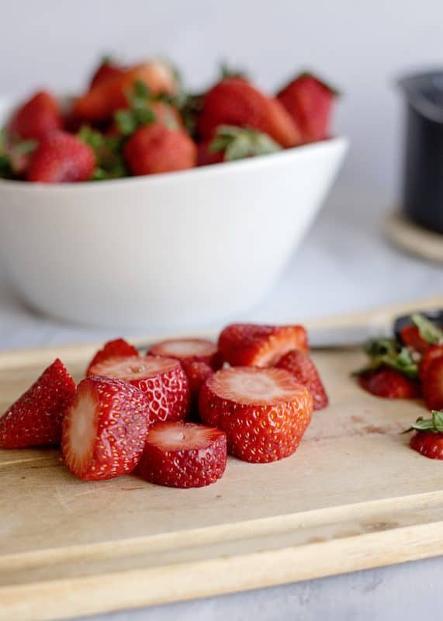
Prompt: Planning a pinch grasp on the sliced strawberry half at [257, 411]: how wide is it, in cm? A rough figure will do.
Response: My estimate is 3 cm.

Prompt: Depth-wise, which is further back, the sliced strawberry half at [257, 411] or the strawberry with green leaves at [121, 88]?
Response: Probably the strawberry with green leaves.

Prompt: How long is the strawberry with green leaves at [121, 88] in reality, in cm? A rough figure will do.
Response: I'd say 5 cm.

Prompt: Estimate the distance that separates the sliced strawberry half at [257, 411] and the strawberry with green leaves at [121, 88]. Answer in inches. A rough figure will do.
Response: It comes to 9 in.

